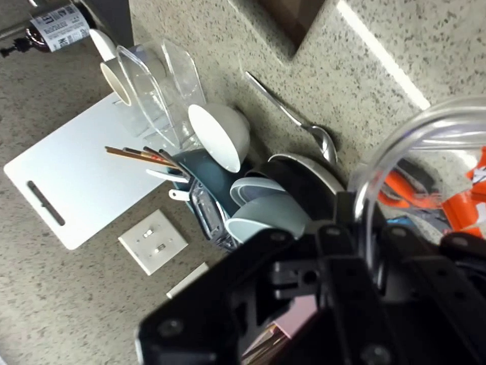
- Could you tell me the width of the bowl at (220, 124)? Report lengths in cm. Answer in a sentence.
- The bowl at (220, 124) is approximately 9.8 cm in width.
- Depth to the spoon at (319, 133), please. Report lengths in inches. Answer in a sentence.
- The spoon at (319, 133) is at a depth of 17.7 in.
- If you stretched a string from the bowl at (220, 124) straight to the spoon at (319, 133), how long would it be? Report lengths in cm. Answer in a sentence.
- A string stretched from the bowl at (220, 124) to the spoon at (319, 133) would measure 16.4 cm.
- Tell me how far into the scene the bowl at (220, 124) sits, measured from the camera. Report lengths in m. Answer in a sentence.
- The range from the camera to the bowl at (220, 124) is 0.538 m.
